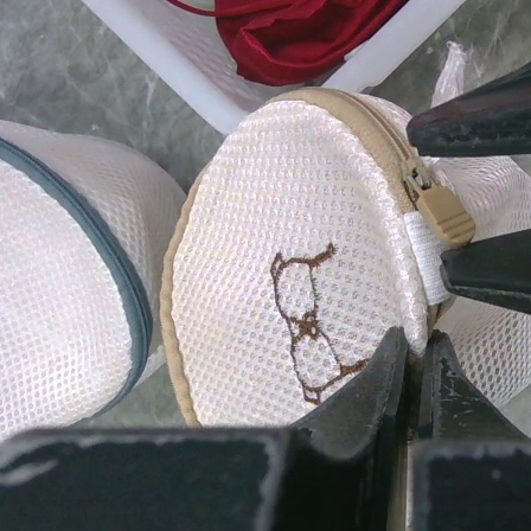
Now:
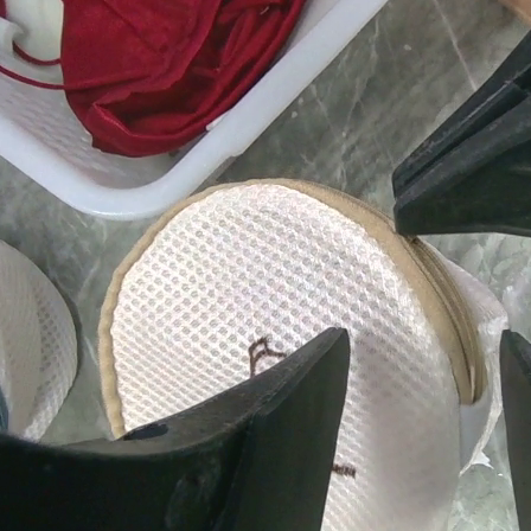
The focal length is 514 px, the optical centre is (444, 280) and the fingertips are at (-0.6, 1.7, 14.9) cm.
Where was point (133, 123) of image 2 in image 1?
[275, 50]
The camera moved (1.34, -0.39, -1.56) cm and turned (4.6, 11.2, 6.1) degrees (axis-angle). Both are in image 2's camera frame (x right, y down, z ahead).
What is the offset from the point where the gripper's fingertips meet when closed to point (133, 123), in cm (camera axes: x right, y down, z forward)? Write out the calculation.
Match in image 1: (275, 50)
Lens distortion: small
Without the rotation = (275, 50) rotated by (-4.6, -11.2, -6.1) degrees = (139, 105)
Disparity in y = 105 - 123 = -18 px
Pixels from centre = 105 - 280 = -175 px
Depth = (focal length * move down - pixels from centre * move ahead) / disparity = (514 * (-0.39) - (-175) * (-1.56)) / (-18) = (-200.46 - 273) / (-18) = -473.46 / (-18) = 26.3 cm
Right of the camera ~ -16.1 cm
Down from the camera ~ -8.1 cm
From the fingertips = (right, down, depth) - fingertips = (-16.1, -8.1, 26.3) - (-0.6, 1.7, 14.9) = (-15.5, -9.8, 11.4) cm
Would closing now pinch that exact spot? no
